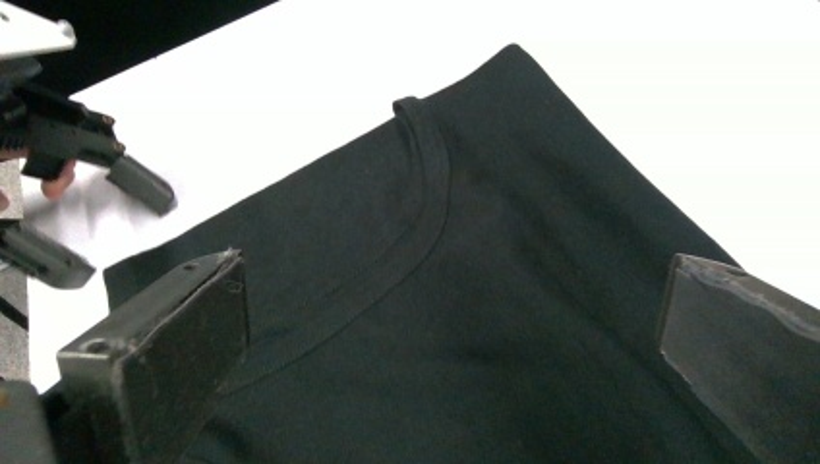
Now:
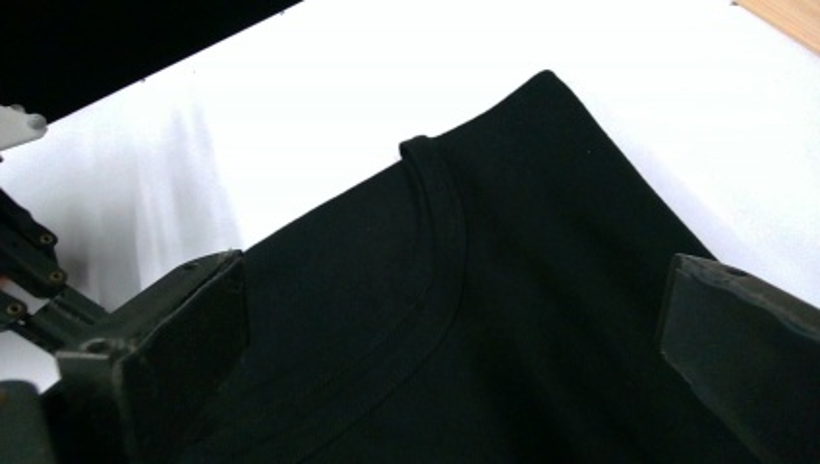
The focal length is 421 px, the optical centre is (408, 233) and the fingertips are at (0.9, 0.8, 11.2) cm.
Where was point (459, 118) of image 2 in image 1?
[440, 83]
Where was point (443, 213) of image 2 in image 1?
[432, 156]
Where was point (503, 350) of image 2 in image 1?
[484, 257]
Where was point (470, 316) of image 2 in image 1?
[456, 233]
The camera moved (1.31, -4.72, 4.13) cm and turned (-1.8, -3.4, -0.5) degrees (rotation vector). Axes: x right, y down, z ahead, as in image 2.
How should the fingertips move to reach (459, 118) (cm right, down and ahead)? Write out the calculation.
Same point in image 1: (440, 83)
Lens distortion: small
With the camera's turn undone = (440, 83) rotated by (1.8, 3.4, 0.5) degrees = (467, 67)
Disparity in y = 67 - 118 = -51 px
Pixels from centre = 67 - 233 = -166 px
Depth = (focal length × move down - pixels from centre × move ahead) / disparity = (421 × (-4.72) - (-166) × 4.13) / (-51) = (-1987.12 - (-685.58)) / (-51) = -1301.54 / (-51) = 25.5 cm
Right of the camera = (x - centre x) × depth / focal length = (459 - 408) × 25.5 / 421 = 3.1 cm
Down from the camera = (y - centre y) × depth / focal length = (118 - 233) × 25.5 / 421 = -7.0 cm
Offset = (right, down, depth) - fingertips = (3.1, -7.0, 25.5) - (0.9, 0.8, 11.2) = (2.2, -7.8, 14.3) cm
Between the fingers? no
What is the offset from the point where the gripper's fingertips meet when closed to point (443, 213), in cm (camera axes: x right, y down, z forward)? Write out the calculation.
Same point in image 1: (432, 156)
Lens distortion: small
With the camera's turn undone = (432, 156) rotated by (1.8, 3.4, 0.5) degrees = (458, 142)
Disparity in y = 142 - 213 = -71 px
Pixels from centre = 142 - 233 = -91 px
Depth = (focal length × move down - pixels from centre × move ahead) / disparity = (421 × (-4.72) - (-91) × 4.13) / (-71) = (-1987.12 - (-375.83)) / (-71) = -1611.29 / (-71) = 22.7 cm
Right of the camera = (x - centre x) × depth / focal length = (443 - 408) × 22.7 / 421 = 1.9 cm
Down from the camera = (y - centre y) × depth / focal length = (213 - 233) × 22.7 / 421 = -1.1 cm
Offset = (right, down, depth) - fingertips = (1.9, -1.1, 22.7) - (0.9, 0.8, 11.2) = (1.0, -1.9, 11.5) cm
Between the fingers? no
